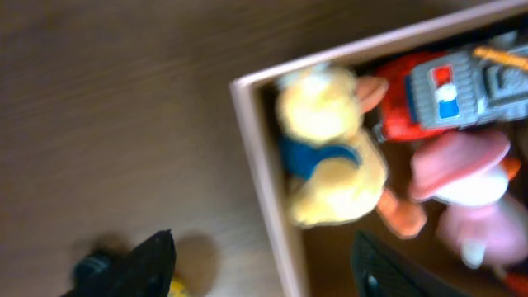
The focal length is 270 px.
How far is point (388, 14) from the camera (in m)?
0.215
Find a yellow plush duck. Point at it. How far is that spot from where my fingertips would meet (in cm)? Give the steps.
Where the fingertips would meet: at (262, 243), depth ≈ 9.5 cm
Yellow plush duck: at (332, 157), depth ≈ 15.0 cm
Ahead = object depth - fingertip depth = 15.0 - 9.5 = 5.5 cm
Right of the fingertips ≈ 3.9 cm
Down from the fingertips ≈ -2.9 cm
Straight-line distance = √(ahead² + right² + down²) = √(5.5² + 3.9² + (-2.9)²) = 7.3 cm
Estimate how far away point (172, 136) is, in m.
0.263
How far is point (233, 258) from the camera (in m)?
0.271
